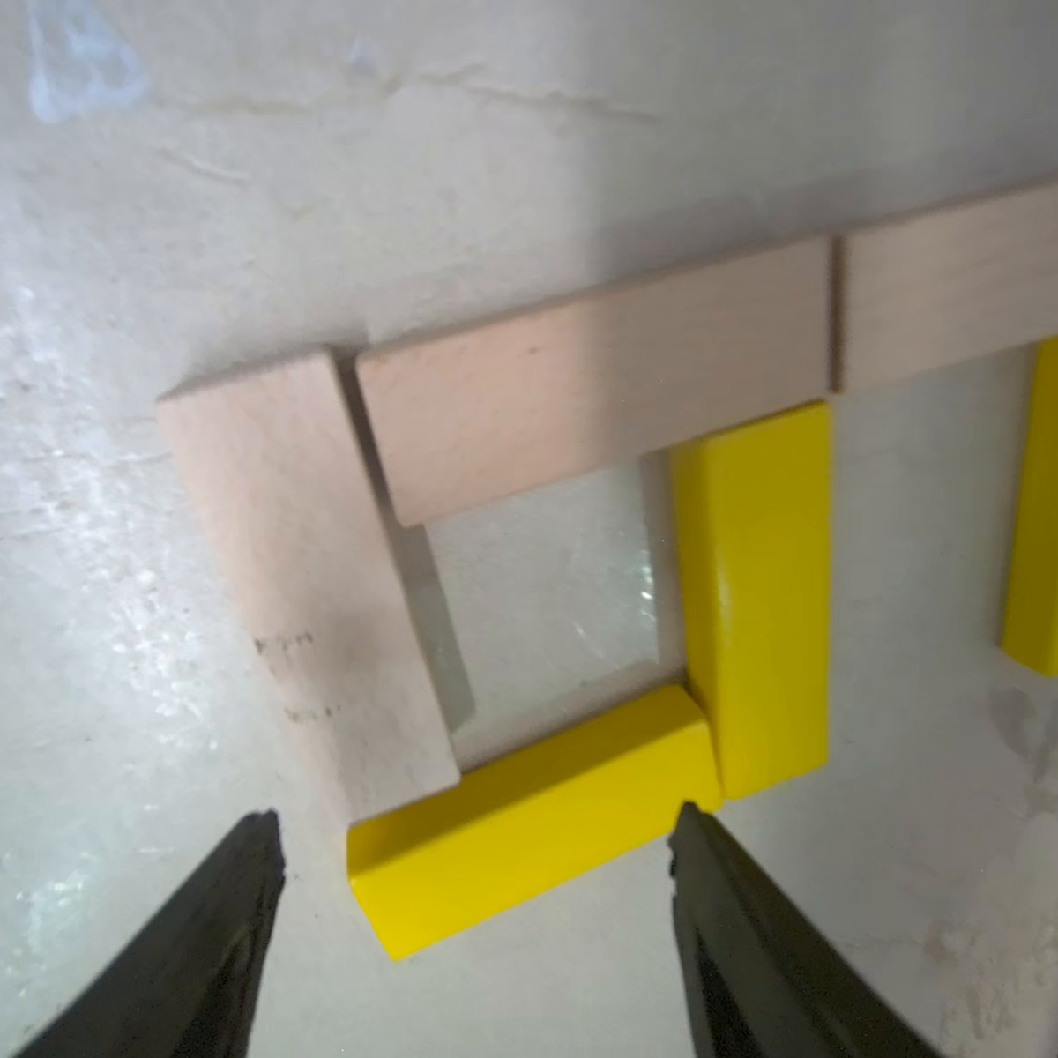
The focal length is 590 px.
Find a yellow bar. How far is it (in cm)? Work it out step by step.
Position in the image: (584, 795)
Edges: (359, 901), (709, 737)
Apparent span = √((709 - 359)² + (901 - 737)²) = 387 px
Physical span ≈ 9.0 cm
Distance = focal length · physical span / apparent span = 590 · 9.0 / 387 = 13.7 cm
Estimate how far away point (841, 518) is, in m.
0.149
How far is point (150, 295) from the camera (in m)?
0.102
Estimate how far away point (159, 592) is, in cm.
11.8
